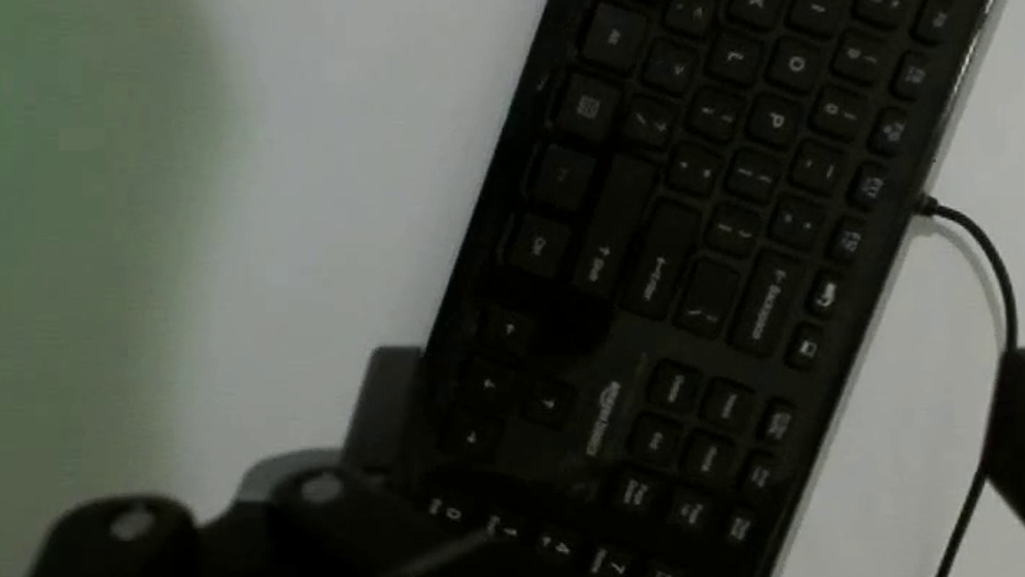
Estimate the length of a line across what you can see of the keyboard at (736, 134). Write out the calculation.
Physical size ~ 13.1 cm
Opposite edges: (529, 52), (911, 203)
Apparent size = sqrt((911 - 529)**2 + (203 - 52)**2) = 411 px
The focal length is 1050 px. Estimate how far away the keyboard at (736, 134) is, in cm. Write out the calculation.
Distance from the camera = focal length * physical size / apparent size = 1050 * 13.1 / 411 = 33.5 cm
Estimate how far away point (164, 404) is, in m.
0.351
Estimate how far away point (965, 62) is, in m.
0.331
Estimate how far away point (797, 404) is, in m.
0.351
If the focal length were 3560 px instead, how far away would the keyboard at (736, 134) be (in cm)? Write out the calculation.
Distance from the camera = focal length * physical size / apparent size = 3560 * 13.1 / 411 = 113.5 cm
